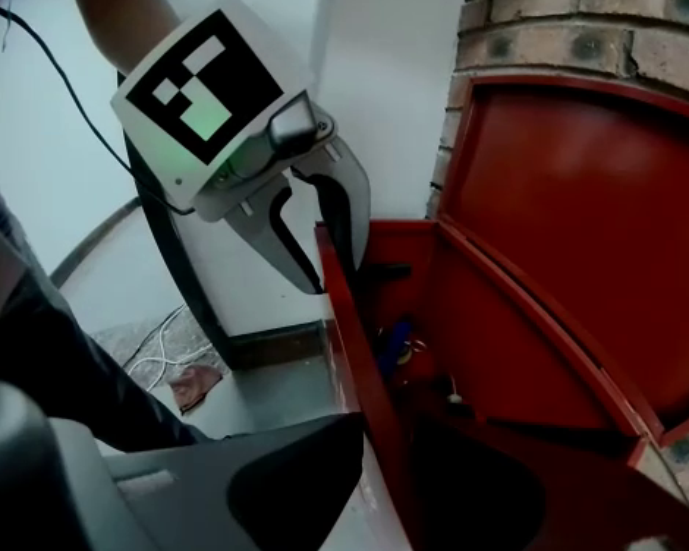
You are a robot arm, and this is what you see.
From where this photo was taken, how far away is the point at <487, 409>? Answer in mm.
~213mm
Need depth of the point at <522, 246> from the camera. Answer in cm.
~17.9cm
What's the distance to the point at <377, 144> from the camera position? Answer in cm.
~30.8cm
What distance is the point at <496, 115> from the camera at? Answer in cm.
~19.3cm
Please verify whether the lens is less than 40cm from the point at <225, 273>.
no
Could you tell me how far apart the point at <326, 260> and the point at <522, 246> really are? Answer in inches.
~7.8in
